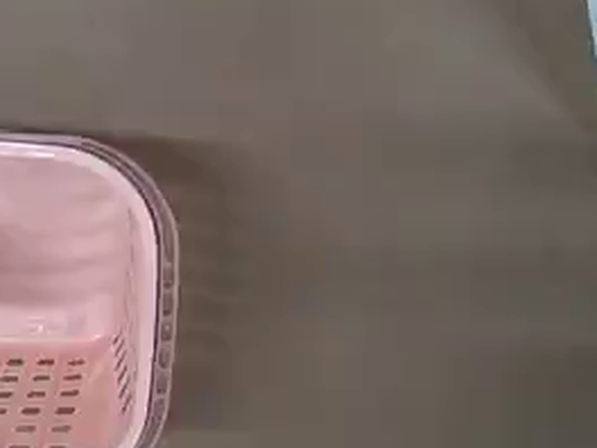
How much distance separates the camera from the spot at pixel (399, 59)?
approximately 63.1 cm
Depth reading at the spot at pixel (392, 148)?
approximately 64.4 cm
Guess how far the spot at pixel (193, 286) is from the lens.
approximately 64.1 cm
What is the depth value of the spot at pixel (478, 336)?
approximately 68.2 cm
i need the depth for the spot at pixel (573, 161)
approximately 66.6 cm
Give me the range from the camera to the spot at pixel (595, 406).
approximately 70.8 cm
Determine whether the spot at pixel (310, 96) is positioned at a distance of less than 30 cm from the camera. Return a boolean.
false
